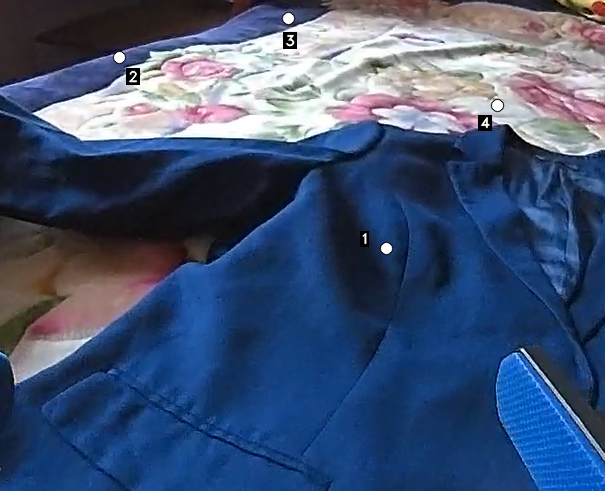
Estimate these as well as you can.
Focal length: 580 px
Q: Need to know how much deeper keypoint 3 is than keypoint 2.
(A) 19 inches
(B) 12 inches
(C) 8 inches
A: (B)
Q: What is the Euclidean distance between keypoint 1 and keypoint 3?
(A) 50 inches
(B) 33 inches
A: (B)
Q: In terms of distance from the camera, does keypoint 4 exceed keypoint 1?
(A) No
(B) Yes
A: (B)
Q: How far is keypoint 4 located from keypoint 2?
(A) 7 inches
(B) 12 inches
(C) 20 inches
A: (C)
